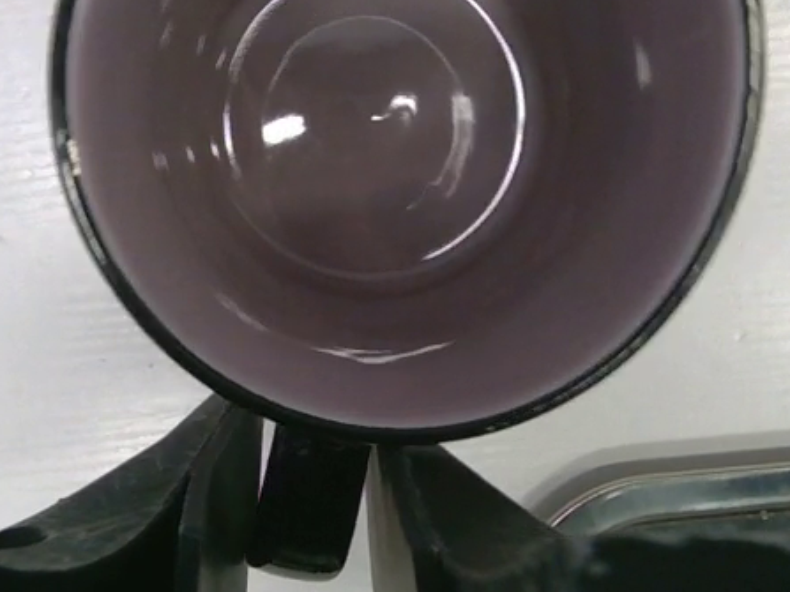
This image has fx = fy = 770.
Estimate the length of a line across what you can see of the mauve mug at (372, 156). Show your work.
Real size: about 9.2 cm
Edges: (59, 156), (744, 156)
Size in pixels = 744 - 59 = 685 px
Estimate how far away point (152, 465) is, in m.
0.097
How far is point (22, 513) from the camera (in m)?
0.197
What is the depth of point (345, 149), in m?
0.152
